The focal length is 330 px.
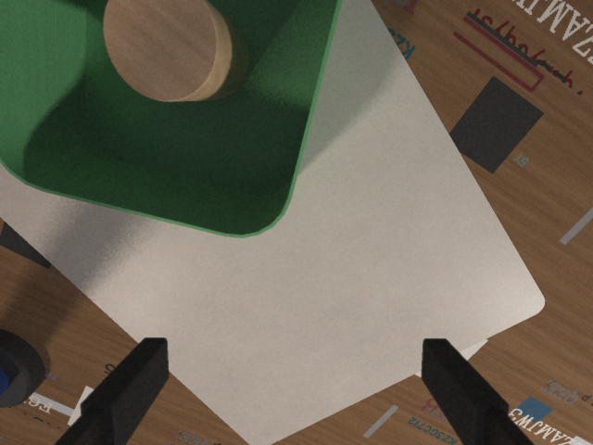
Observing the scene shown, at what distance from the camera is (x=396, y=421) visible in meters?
0.356

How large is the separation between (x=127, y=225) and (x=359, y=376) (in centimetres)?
26.7

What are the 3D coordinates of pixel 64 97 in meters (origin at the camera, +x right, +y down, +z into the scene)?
(-0.160, -0.086, 0.227)

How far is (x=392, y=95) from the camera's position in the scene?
0.240 m

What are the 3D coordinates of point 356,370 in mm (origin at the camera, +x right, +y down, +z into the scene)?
(60, 149, 333)

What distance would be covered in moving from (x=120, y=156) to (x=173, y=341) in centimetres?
18.6

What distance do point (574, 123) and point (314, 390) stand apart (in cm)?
32.7

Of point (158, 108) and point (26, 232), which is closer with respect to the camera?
point (158, 108)

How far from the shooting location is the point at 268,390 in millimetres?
348

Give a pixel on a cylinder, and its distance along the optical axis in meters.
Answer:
(175, 49), 0.158 meters

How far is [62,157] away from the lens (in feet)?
0.730

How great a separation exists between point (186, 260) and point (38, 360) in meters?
0.208

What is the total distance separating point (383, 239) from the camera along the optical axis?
11.05 inches

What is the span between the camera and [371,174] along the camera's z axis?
261mm

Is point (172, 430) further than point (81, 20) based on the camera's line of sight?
Yes

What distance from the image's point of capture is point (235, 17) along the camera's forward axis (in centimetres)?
22.4

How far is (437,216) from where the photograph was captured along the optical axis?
271mm

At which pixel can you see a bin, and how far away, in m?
(156, 143), 0.258 m

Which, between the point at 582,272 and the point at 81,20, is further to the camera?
the point at 582,272
